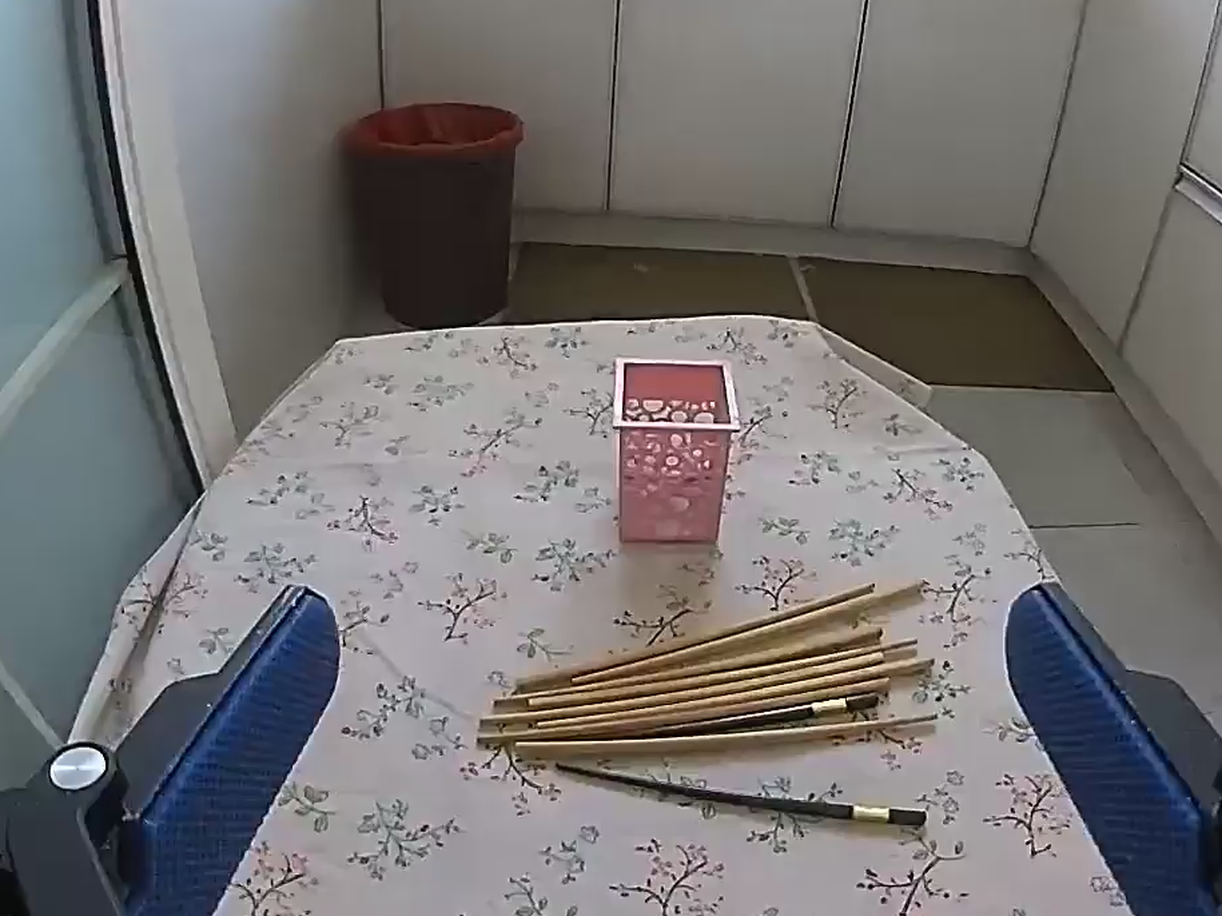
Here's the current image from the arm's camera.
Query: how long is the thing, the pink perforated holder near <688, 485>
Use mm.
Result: 119 mm
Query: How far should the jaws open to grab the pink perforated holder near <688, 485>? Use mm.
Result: 69 mm
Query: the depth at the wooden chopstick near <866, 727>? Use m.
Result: 0.427 m
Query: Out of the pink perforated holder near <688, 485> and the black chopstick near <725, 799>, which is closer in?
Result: The black chopstick
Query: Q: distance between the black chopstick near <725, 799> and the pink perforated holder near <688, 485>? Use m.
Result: 0.201 m
